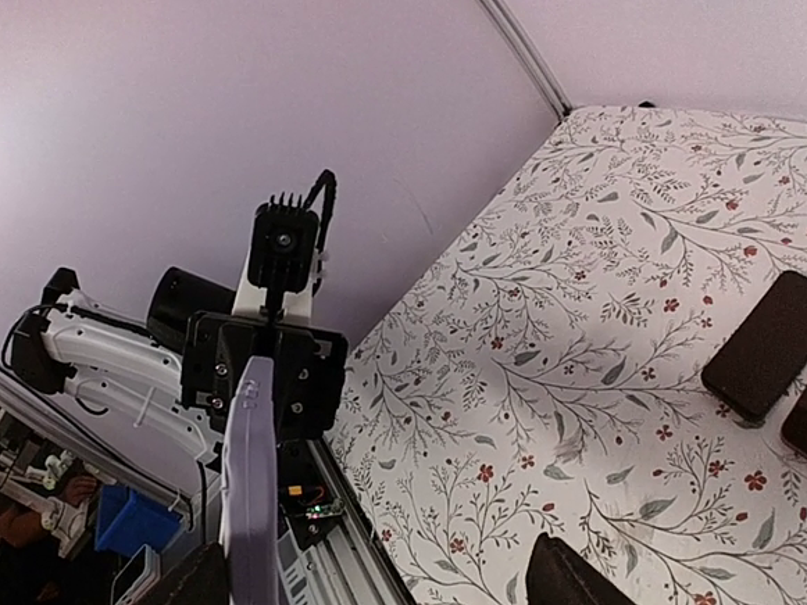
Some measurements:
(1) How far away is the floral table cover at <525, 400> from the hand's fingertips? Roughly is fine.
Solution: 0.40m
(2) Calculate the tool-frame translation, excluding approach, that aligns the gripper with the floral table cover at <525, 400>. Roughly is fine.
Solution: right 0.16m / down 0.18m
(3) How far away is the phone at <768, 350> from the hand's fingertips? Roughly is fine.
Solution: 0.39m
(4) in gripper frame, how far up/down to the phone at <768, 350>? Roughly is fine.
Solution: down 0.05m
